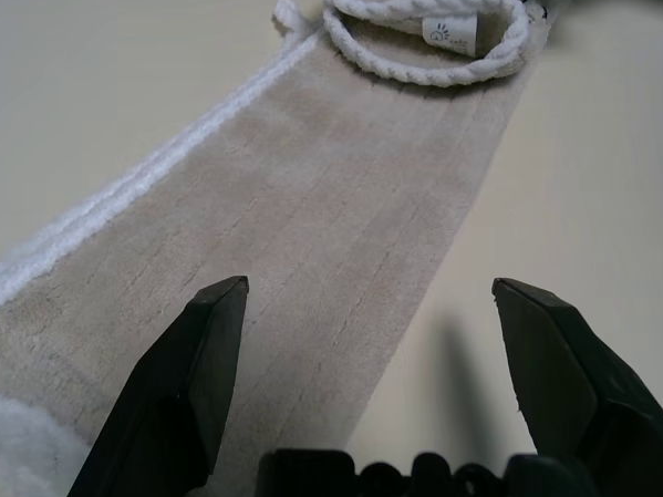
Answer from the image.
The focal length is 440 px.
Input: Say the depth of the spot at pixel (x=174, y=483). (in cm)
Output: 8.3 cm or so.
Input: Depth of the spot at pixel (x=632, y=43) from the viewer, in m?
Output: Approximately 0.280 m.
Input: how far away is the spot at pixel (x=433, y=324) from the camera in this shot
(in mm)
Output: Depth: 159 mm.
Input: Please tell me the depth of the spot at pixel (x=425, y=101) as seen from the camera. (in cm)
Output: I'd say 22.6 cm.
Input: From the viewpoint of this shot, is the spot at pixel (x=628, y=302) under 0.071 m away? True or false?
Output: false
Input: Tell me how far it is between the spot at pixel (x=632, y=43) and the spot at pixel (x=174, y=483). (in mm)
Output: Straight line: 347 mm.
